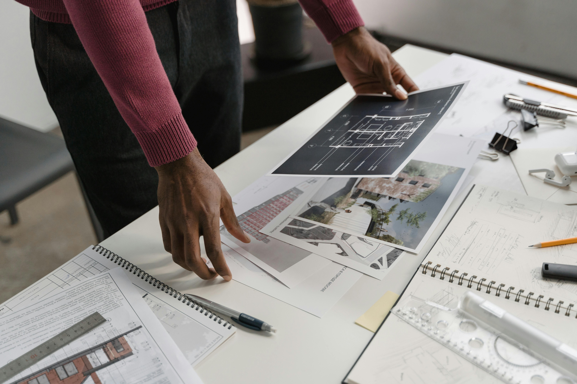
[request] I'd like the real length of the architectural blueprint at <372, 135>, please. In millimeters, please.
[reply] 306
